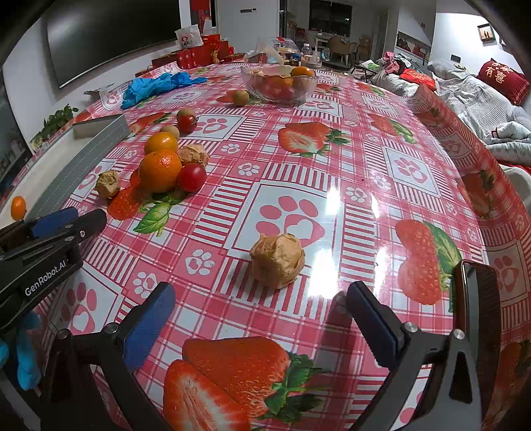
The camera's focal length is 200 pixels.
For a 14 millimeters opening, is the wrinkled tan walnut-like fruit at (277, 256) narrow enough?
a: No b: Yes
a
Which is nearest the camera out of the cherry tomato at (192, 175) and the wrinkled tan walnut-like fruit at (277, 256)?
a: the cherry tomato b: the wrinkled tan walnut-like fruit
b
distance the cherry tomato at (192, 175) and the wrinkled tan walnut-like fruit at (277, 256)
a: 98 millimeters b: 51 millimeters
a
